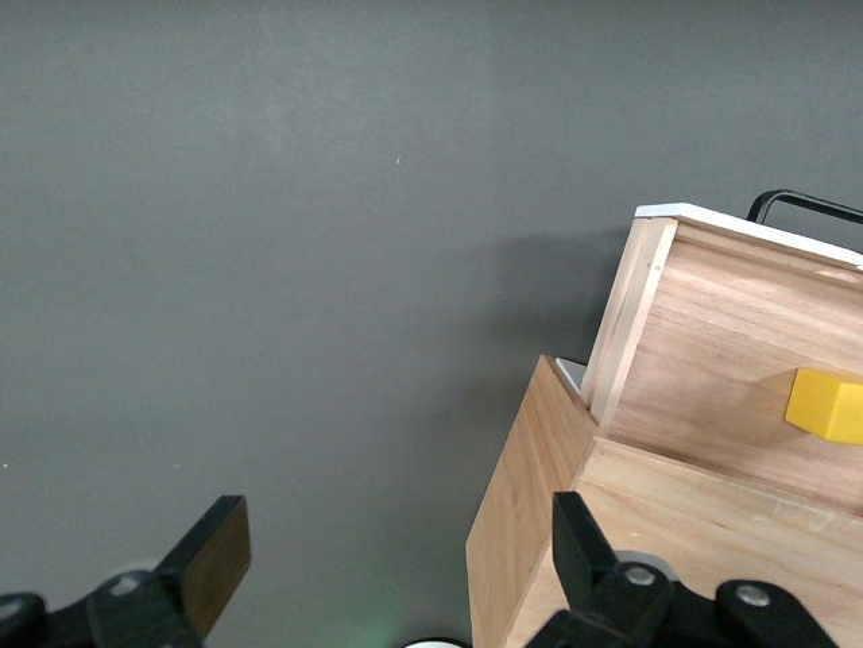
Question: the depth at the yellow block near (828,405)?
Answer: 419 mm

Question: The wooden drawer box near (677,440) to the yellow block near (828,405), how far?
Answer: 118 mm

